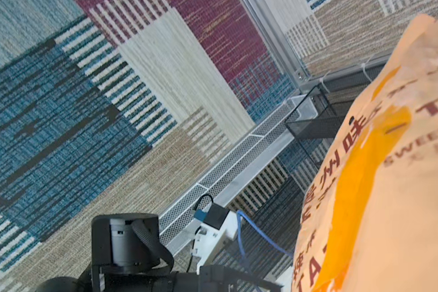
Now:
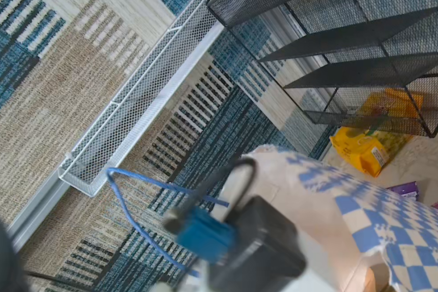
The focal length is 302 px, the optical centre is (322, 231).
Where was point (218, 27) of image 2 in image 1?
[287, 136]
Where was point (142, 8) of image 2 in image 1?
[232, 117]
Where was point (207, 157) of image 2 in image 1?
[258, 230]
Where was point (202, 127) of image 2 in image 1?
[258, 207]
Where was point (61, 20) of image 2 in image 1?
[174, 122]
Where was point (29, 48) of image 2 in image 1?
[147, 140]
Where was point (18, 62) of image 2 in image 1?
[137, 149]
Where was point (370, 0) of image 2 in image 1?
hidden
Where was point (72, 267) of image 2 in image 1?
out of view
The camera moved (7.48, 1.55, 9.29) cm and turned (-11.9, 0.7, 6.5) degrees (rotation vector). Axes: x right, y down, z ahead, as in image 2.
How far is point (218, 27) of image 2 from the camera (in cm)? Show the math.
In image 1: (287, 136)
Lens distortion: small, but non-square pixels can throw off triangulation
Depth ~ 55.8 cm
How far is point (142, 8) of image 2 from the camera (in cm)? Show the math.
In image 1: (232, 117)
Lens distortion: small, but non-square pixels can throw off triangulation
Depth ~ 55.2 cm
